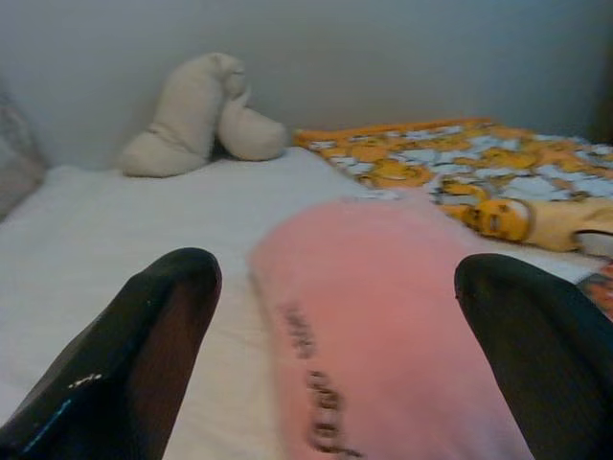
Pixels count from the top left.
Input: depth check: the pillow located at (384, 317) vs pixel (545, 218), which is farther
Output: pixel (545, 218)
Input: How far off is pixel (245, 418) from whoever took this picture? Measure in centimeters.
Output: about 34.3 centimeters
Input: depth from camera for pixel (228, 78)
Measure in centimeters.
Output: about 109.0 centimeters
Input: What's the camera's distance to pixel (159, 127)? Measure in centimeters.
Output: about 108.1 centimeters
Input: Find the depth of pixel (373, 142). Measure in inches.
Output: about 49.1 inches
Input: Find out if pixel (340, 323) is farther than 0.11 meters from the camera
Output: yes
